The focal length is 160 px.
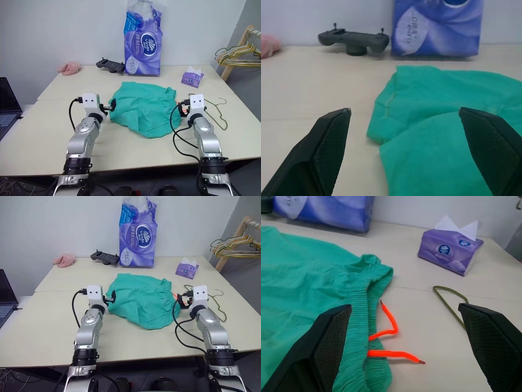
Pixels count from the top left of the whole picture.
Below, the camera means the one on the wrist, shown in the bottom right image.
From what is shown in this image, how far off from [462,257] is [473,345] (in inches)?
11.45

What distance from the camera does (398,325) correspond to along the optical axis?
0.220m

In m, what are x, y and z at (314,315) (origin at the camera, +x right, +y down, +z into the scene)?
(-0.086, 0.025, 0.183)

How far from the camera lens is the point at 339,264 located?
253 mm

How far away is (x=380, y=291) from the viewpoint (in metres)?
0.259

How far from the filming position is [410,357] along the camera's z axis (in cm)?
16.7

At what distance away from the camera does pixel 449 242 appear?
1.116ft

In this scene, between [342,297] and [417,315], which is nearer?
[342,297]

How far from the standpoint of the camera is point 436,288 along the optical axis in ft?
0.988

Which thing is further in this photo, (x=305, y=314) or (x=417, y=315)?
(x=417, y=315)

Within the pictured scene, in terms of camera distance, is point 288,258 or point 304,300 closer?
point 304,300

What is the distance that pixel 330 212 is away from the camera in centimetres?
40.3

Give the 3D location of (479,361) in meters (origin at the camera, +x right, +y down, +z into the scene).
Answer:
(0.046, 0.034, 0.081)

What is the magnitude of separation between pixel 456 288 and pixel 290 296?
283 millimetres

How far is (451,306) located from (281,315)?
0.242m

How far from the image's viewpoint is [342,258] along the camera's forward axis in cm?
30.1

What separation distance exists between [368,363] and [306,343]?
0.323ft

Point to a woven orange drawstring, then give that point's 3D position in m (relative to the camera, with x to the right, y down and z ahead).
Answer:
[391, 331], at (0.002, 0.045, 0.195)
